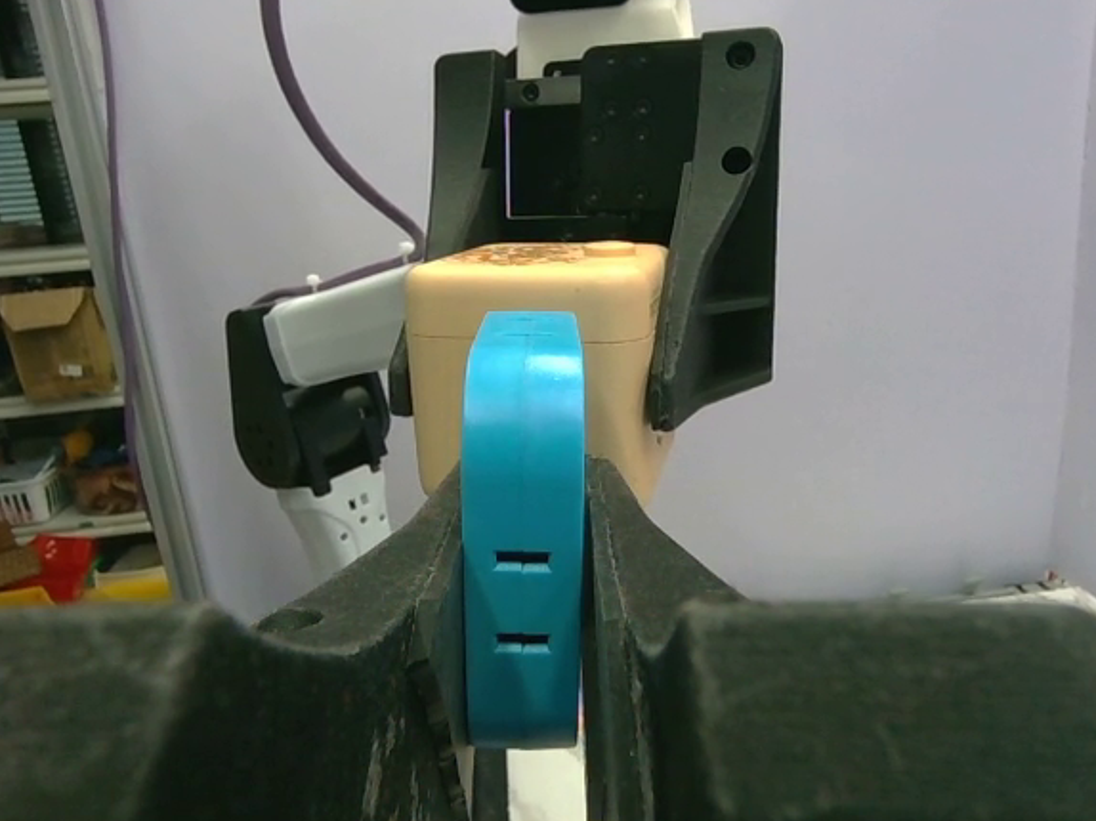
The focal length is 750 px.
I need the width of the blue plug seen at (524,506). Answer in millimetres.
Around 16 mm
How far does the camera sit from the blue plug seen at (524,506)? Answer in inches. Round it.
Around 4 in
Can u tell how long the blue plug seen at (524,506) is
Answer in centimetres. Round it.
Around 6 cm
